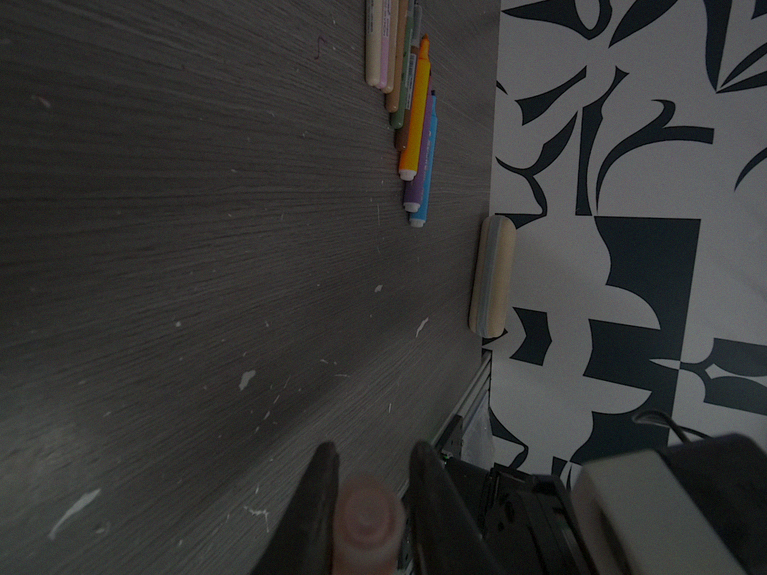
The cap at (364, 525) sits 0.02 m from the gripper's fingertips.
